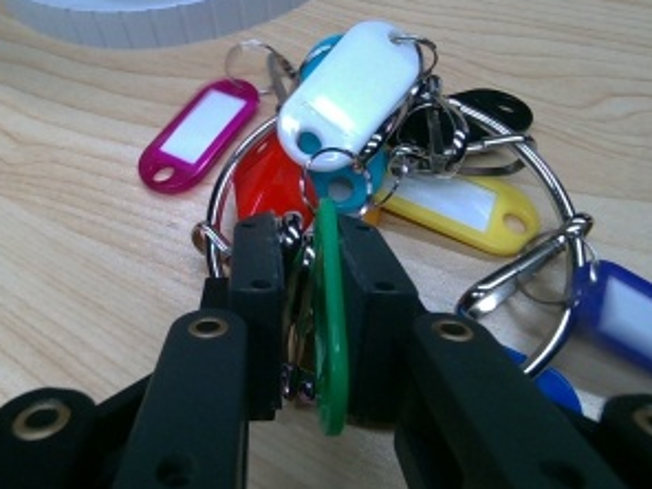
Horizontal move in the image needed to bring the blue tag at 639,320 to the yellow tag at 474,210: left.
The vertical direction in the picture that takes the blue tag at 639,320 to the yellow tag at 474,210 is up.
